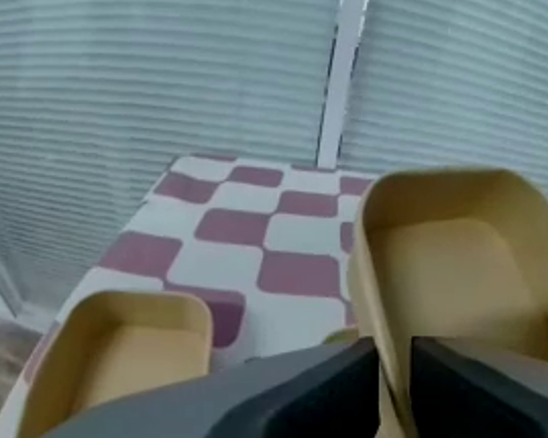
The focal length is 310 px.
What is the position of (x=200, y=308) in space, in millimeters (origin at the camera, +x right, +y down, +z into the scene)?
(-58, 68, 247)

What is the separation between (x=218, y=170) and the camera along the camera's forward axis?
517 mm

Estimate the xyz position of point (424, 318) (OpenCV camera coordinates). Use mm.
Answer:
(68, 50, 132)

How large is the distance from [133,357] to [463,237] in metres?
0.26

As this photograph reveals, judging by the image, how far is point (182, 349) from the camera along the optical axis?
25.7 centimetres

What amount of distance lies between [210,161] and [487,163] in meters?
0.53

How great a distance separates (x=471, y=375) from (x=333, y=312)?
22.9 cm

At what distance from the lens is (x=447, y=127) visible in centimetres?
48.6

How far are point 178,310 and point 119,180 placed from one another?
49.7 centimetres

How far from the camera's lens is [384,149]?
0.54 m

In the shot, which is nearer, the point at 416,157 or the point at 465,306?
the point at 465,306

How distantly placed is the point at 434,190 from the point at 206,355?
18.4 centimetres

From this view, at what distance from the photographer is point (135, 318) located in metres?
0.27

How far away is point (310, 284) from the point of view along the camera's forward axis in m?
0.32

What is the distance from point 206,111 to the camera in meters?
0.55

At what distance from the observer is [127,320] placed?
27.1 cm

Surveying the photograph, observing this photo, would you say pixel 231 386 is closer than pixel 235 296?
Yes

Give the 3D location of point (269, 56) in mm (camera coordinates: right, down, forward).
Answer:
(-20, -263, 477)

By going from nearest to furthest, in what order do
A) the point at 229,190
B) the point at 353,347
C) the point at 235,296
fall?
the point at 353,347, the point at 235,296, the point at 229,190

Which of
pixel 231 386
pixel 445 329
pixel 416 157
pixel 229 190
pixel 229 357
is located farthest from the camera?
pixel 416 157

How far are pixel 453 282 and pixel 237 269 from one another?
24.1 cm

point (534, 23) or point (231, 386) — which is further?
point (534, 23)

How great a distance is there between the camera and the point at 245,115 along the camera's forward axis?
54.4 centimetres
